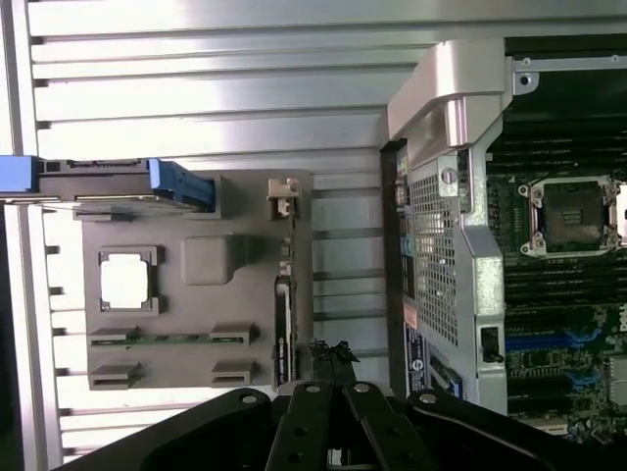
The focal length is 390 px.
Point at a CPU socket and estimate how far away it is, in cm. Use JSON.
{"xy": [573, 215], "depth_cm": 36.3}
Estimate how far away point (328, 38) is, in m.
0.372
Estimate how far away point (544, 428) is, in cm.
35.6
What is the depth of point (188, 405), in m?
0.379
